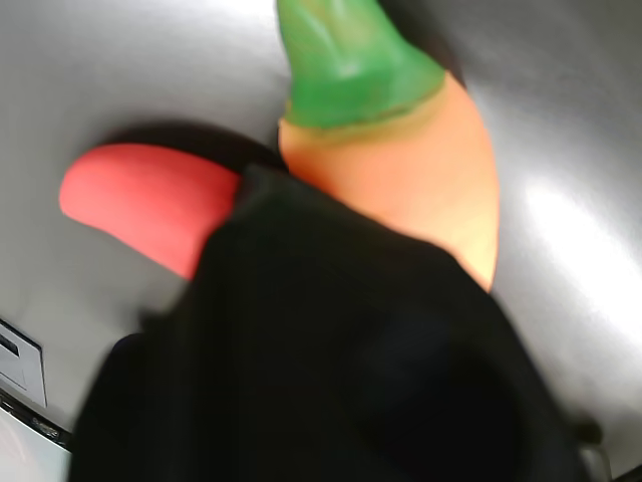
1. Where along the depth axis is the point at 607,49, counting from the camera?
Options: 8.2 centimetres | 17.9 centimetres | 39.3 centimetres
8.2 centimetres
2. Compute the depth of the point at 69,137 in camera coordinates.
Options: 11.3 centimetres | 6.3 centimetres
11.3 centimetres
3. Camera-to-point at 598,148 range?
Options: 42.3 centimetres | 10.1 centimetres | 20.7 centimetres
10.1 centimetres
4. depth of the point at 517,104
Options: 19.0 centimetres | 9.8 centimetres | 36.8 centimetres
9.8 centimetres
5. Which one is more distant from the lens: the point at 212,24 or the point at 614,256?
Options: the point at 614,256 | the point at 212,24
the point at 614,256
6. Is the separation between the point at 29,37 and the camera under 20 centimetres?
Options: Yes | No
Yes
7. Distance between the point at 69,137 and the point at 29,37 please
Options: 8.9 centimetres | 5.8 centimetres | 3.7 centimetres
3.7 centimetres
8. Can you estimate how far the point at 212,24 is from the point at 614,256?
Options: 28.9 centimetres | 15.1 centimetres | 55.3 centimetres | 7.9 centimetres
15.1 centimetres
